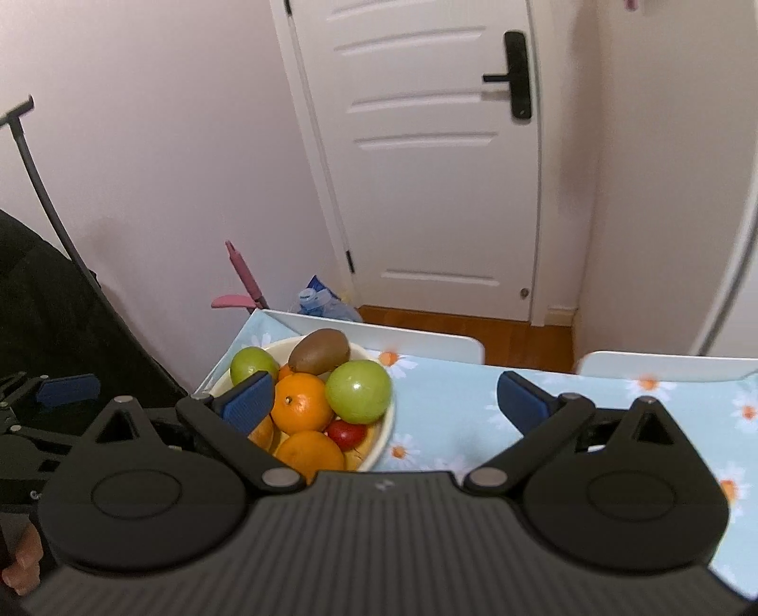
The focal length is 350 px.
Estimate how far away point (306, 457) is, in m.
0.25
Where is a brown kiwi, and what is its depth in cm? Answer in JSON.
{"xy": [325, 349], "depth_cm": 32.6}
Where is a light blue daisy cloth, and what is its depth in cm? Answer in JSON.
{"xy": [451, 424], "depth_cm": 30.6}
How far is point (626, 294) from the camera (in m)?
0.65
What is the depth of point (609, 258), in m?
0.81
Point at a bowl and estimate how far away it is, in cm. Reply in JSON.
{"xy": [377, 439], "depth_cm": 27.6}
